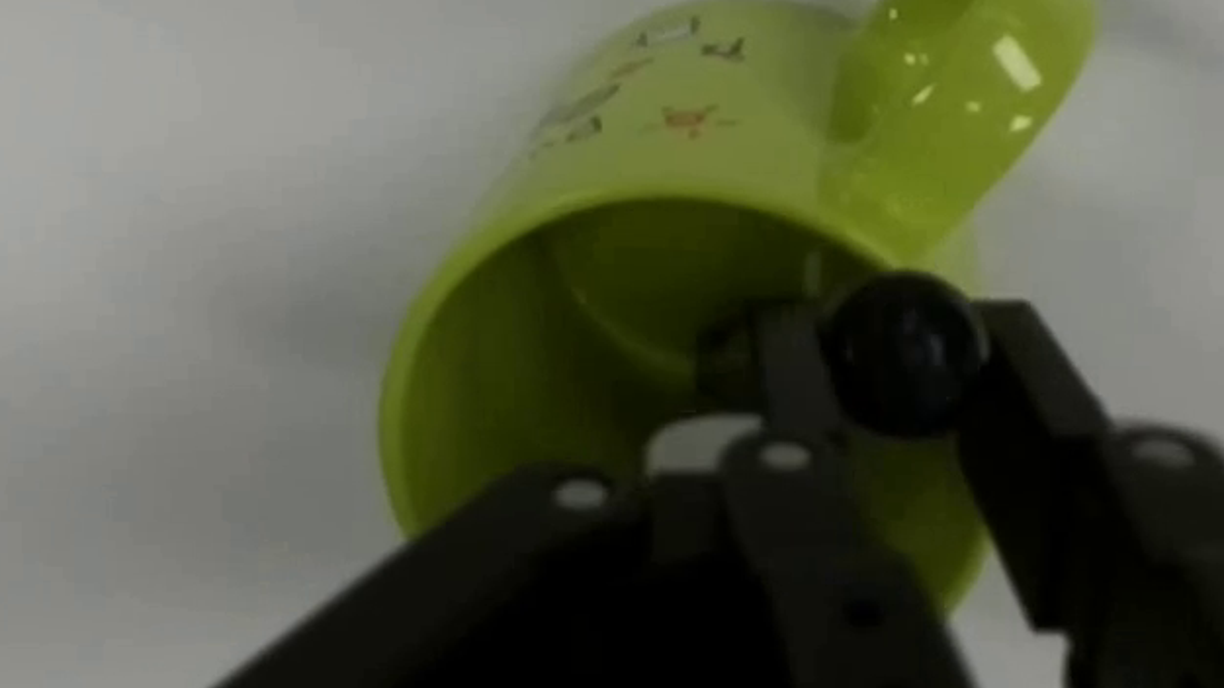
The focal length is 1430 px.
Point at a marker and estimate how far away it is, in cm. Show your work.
Pixel: (908, 352)
Edge pixels: (867, 427), (936, 278)
Size in pixels = √((936 - 867)² + (427 - 278)²) = 164 px
Real size ≈ 1.8 cm
Distance from the camera = focal length · real size / size in pixels = 1430 · 1.8 / 164 = 15.7 cm
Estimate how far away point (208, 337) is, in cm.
31.3
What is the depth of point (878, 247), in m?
0.181
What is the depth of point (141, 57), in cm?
28.7
